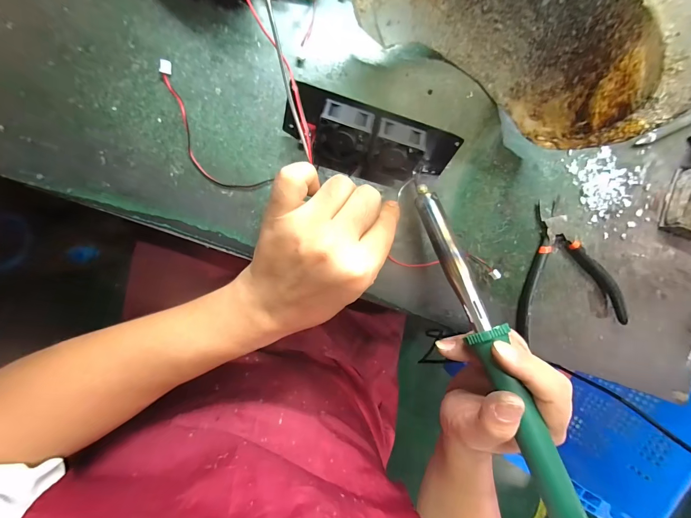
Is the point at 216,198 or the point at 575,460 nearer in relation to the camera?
the point at 216,198

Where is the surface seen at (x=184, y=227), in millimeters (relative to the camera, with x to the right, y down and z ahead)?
(-139, -28, 263)

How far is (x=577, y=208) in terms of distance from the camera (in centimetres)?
31.9

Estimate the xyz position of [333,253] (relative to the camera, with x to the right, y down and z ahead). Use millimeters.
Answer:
(-8, -4, 195)

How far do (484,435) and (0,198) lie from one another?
1.881ft

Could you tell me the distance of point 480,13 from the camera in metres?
0.266

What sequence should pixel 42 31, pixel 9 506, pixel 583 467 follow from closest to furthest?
pixel 9 506, pixel 42 31, pixel 583 467

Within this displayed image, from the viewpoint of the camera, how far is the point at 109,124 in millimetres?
251

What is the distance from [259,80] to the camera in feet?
0.872

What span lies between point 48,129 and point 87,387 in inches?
8.08

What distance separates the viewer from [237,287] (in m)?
0.233

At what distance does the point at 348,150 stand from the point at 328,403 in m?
0.267

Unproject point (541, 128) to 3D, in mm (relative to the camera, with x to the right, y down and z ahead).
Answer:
(175, -116, 272)

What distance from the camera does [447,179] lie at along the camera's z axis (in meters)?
0.294

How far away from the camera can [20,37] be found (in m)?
0.241

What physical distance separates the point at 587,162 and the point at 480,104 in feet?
0.436

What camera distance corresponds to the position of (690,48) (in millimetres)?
139

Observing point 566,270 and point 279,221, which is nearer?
point 279,221

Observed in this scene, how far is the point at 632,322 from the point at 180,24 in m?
0.532

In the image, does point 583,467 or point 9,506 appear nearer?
point 9,506

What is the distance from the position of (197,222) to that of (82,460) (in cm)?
21.2

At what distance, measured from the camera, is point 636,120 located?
0.196 m

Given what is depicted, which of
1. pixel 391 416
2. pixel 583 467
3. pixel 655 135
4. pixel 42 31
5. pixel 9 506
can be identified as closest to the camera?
pixel 9 506
